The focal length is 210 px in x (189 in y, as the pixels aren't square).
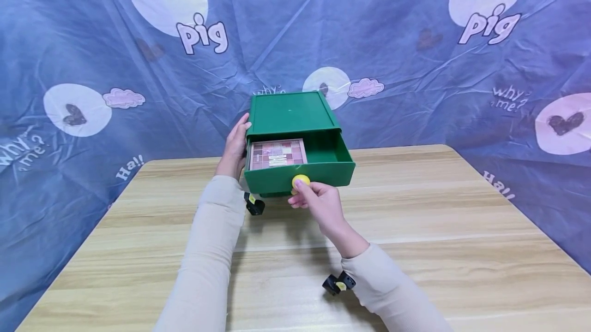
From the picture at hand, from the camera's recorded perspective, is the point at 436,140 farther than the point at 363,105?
Yes

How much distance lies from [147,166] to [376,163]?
2.340ft

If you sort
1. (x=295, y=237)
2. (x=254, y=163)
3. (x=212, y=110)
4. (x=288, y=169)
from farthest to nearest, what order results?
(x=212, y=110), (x=295, y=237), (x=254, y=163), (x=288, y=169)

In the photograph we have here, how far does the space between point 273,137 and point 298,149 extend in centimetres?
5.7

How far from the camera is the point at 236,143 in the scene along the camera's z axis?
0.421m

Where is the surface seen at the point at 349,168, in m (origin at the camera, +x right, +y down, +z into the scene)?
(0.099, 0.005, 0.363)

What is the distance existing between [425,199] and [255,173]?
1.441ft

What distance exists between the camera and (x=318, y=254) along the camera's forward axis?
17.42 inches

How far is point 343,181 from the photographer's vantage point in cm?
38.2

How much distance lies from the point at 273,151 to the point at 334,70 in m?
0.293

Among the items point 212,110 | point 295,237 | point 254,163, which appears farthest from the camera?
point 212,110

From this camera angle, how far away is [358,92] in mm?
575

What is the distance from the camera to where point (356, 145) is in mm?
698

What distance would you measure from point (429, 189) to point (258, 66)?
55.1cm

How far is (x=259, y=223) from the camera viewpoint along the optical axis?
0.499 metres

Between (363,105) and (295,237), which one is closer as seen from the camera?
(295,237)

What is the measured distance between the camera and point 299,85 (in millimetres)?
557

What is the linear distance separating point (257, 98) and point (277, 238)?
37.4 cm

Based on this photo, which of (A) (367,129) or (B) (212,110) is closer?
(B) (212,110)

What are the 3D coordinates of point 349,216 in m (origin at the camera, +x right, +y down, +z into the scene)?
(0.140, 0.134, 0.511)

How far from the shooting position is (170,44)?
453 millimetres

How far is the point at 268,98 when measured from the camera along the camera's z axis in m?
0.539

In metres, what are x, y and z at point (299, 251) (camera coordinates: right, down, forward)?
(0.018, 0.198, 0.450)
